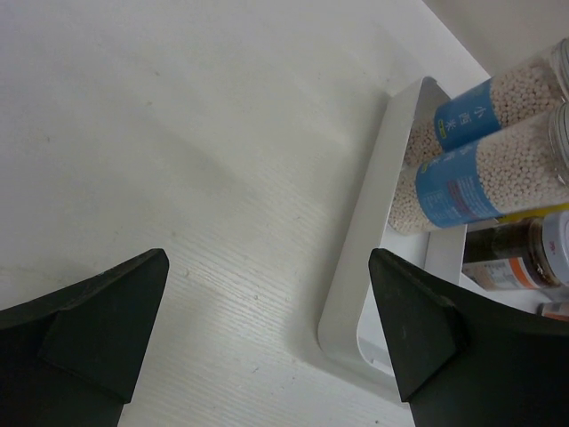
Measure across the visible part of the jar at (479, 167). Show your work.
Physical size ≈ 5.5 cm
Endpoints: (474, 141), (490, 217)
Size in the image = √((490 - 474)² + (217 - 141)²) = 78 px
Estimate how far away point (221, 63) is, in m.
0.262
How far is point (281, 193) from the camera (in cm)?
26.2
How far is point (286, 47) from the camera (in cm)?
30.1
